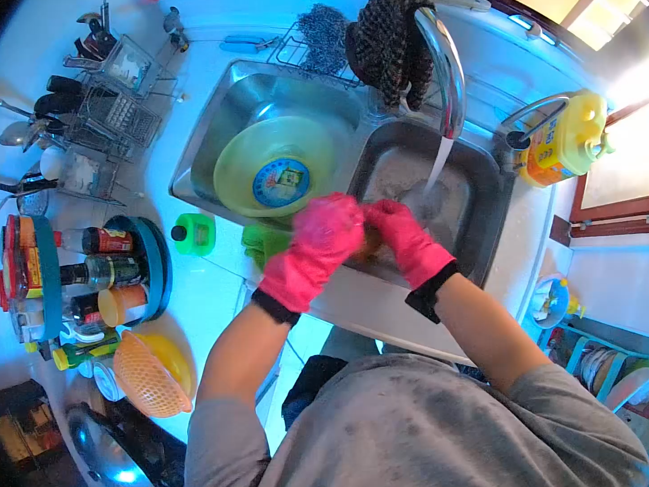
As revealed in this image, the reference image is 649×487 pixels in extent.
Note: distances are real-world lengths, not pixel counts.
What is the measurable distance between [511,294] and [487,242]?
0.400ft

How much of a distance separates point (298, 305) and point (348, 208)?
14.1cm

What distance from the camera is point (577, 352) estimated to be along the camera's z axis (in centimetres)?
76.8

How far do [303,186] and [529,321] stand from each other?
42.60 inches

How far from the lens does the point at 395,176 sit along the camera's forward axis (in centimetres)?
65.8

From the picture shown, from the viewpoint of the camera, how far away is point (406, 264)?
0.382m

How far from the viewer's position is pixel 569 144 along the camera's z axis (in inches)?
10.53

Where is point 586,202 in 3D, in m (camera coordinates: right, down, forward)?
(1.446, -0.231, 0.994)

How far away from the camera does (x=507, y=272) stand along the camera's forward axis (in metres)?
0.445

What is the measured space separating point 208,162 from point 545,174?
2.422 feet

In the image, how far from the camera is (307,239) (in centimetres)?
35.7

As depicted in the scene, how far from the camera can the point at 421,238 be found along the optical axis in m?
0.380

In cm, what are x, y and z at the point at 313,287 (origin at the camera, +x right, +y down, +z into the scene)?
(-1.5, 5.6, 34.9)

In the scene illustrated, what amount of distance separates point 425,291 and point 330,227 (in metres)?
0.165

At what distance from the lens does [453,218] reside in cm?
64.4

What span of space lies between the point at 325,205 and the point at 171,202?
1.384 feet

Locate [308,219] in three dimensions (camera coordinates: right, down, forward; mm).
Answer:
(-21, -31, 361)

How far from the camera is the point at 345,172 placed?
55.8 cm
